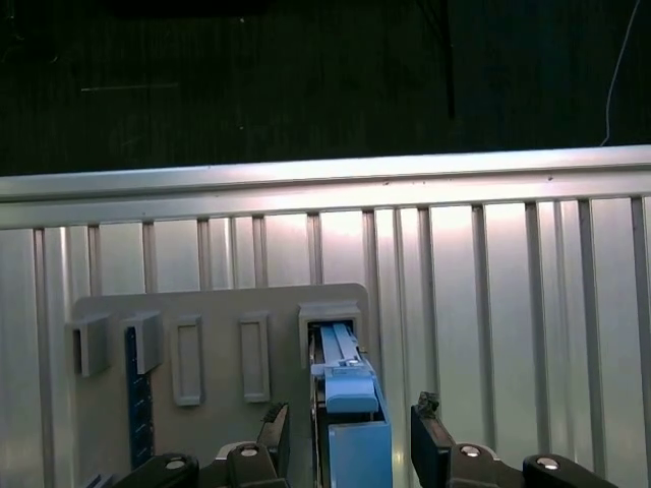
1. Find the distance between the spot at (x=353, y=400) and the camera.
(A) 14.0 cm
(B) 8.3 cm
(A) 14.0 cm
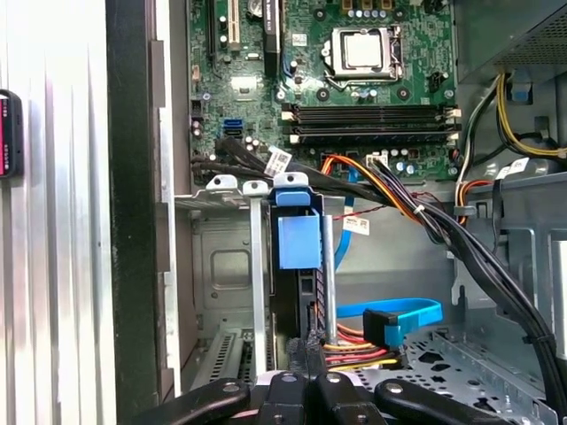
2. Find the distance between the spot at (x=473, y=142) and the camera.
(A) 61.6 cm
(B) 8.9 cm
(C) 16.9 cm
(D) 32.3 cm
(D) 32.3 cm
